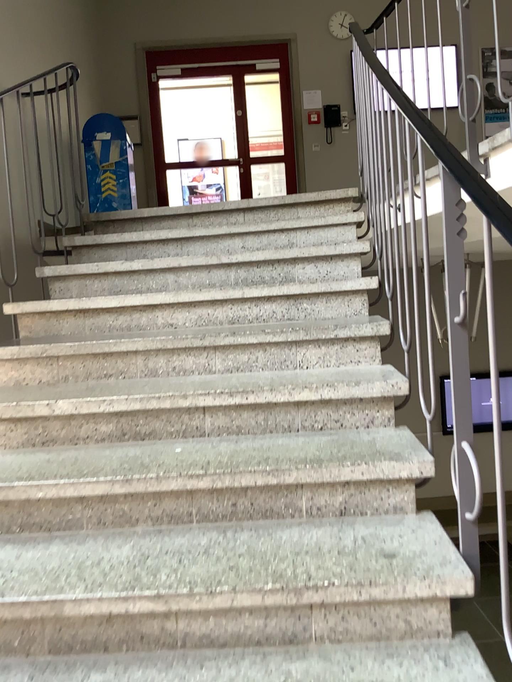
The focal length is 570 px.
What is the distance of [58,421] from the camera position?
1921mm

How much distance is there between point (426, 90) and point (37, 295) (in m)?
2.23

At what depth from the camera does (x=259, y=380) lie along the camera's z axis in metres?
1.84

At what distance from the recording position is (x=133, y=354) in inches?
86.7

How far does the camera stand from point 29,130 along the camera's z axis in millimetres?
2984

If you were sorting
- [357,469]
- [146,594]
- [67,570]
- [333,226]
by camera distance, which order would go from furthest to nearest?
[333,226], [357,469], [67,570], [146,594]

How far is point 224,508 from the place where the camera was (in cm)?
155

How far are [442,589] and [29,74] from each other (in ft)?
12.4

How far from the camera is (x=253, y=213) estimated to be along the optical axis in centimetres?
318

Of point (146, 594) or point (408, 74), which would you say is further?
point (408, 74)

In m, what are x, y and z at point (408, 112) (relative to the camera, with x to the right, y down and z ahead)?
(0.30, -0.44, 1.13)

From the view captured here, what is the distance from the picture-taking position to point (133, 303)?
246cm

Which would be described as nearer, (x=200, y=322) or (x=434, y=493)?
(x=434, y=493)

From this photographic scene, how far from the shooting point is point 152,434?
1.84m

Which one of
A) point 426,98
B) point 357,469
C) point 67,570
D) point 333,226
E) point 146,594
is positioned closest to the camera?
point 146,594

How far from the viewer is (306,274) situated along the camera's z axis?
2547mm

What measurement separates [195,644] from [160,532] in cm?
31

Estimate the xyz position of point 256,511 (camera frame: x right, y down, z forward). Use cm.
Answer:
(0, 49, 155)

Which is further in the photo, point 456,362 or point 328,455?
point 328,455

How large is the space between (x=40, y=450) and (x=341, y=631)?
1.09 metres

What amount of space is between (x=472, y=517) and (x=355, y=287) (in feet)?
4.30

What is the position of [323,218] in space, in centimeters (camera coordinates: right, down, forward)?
(37, -62, 307)

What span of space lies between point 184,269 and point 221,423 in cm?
103
